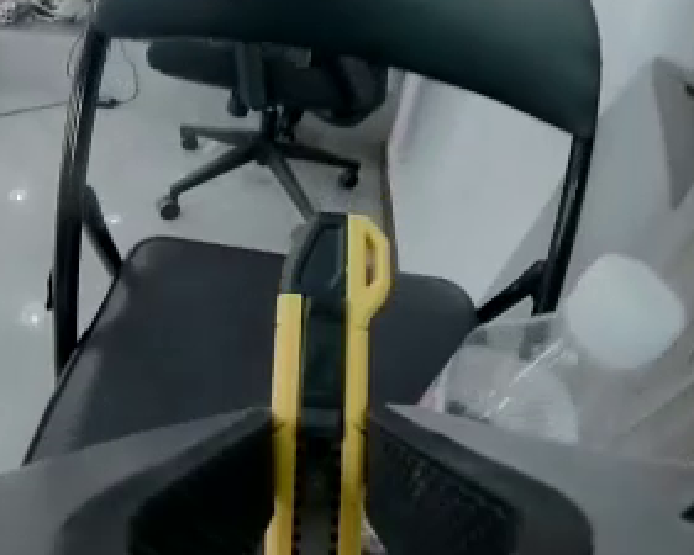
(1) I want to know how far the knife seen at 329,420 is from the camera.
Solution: About 114 millimetres.
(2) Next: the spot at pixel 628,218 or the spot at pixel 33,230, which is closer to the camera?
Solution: The spot at pixel 628,218.
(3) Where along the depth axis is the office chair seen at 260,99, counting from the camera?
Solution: About 750 millimetres.
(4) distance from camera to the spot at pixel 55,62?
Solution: About 1175 millimetres.
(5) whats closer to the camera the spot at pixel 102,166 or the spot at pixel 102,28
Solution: The spot at pixel 102,28.
